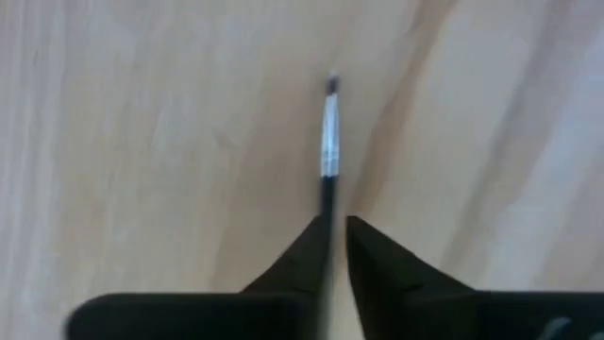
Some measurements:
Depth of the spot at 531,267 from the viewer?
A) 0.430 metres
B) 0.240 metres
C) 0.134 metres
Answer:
C) 0.134 metres
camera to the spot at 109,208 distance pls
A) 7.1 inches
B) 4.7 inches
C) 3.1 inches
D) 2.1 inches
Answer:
B) 4.7 inches
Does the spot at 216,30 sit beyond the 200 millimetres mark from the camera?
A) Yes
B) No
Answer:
B) No
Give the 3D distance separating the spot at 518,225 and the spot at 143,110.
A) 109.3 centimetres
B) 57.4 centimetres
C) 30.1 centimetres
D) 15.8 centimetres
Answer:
D) 15.8 centimetres
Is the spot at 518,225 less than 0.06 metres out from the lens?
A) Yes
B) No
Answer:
B) No
